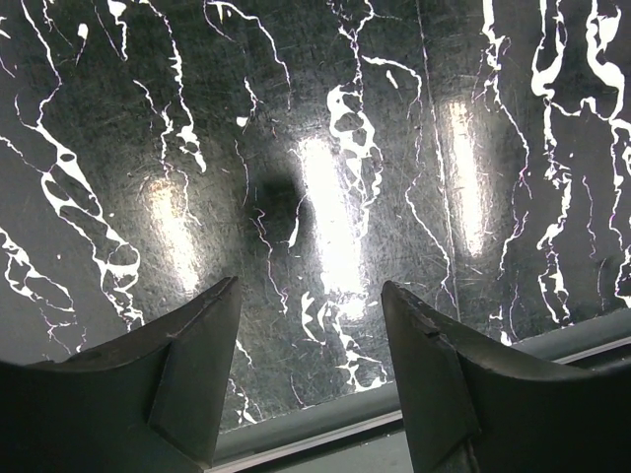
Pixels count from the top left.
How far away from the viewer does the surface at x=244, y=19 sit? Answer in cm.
Approx. 20.6 cm

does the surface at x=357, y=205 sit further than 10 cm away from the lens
Yes

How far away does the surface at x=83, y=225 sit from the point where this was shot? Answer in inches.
Approx. 8.6 in

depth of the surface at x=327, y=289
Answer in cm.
Approx. 25.0 cm

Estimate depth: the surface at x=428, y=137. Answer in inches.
Approx. 9.3 in

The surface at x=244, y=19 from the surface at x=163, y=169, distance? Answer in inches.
Approx. 3.7 in

